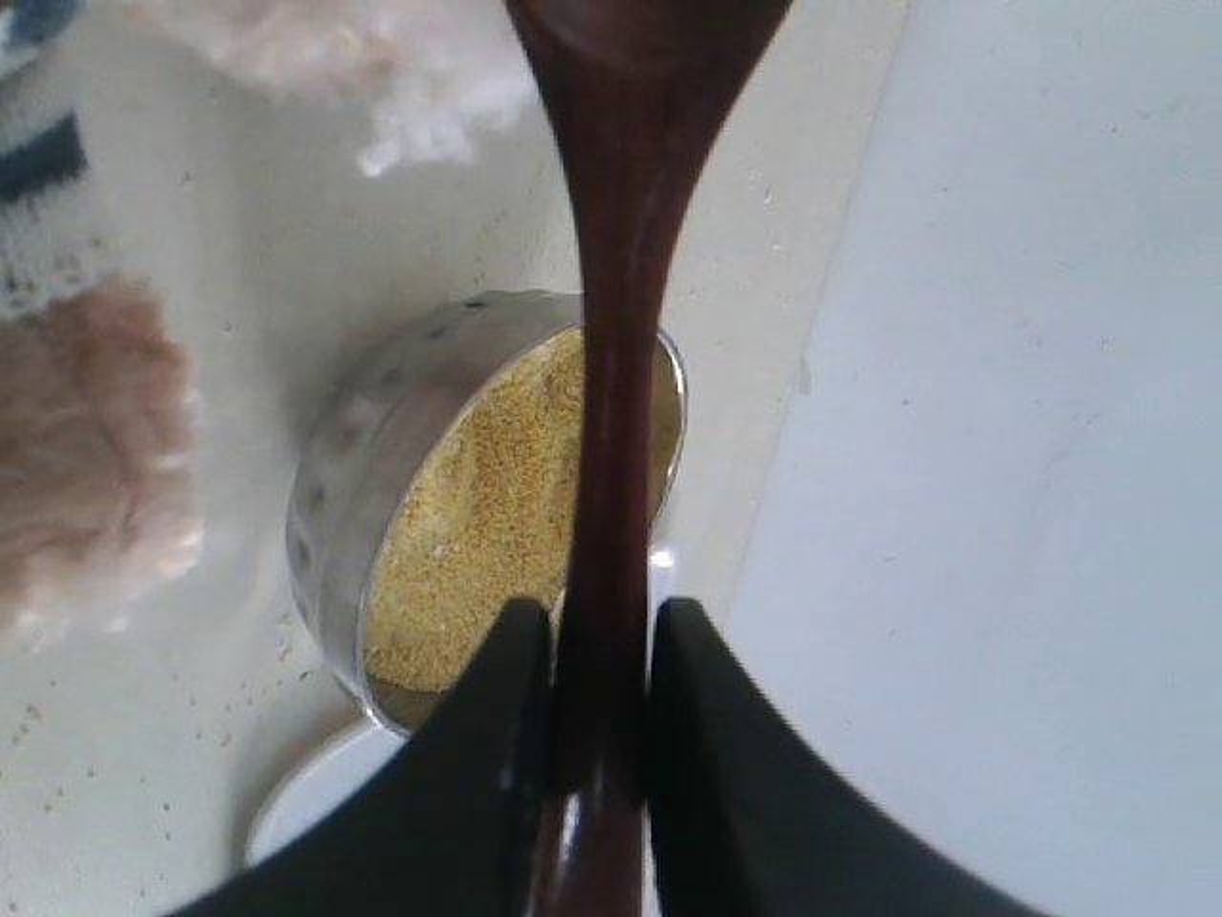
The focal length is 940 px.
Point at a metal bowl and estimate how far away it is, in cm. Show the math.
Location: (388, 415)
Opposite edges: (334, 672), (474, 300)
Span in the image = √((474 - 334)² + (672 - 300)²) = 397 px
Real span ≈ 10.4 cm
Distance from the camera = focal length · real span / span in the image = 940 · 10.4 / 397 = 24.6 cm
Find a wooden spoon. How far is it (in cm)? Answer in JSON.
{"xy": [642, 77], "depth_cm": 10.9}
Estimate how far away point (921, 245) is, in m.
0.503
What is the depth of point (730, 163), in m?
0.405
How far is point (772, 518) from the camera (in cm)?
61.8
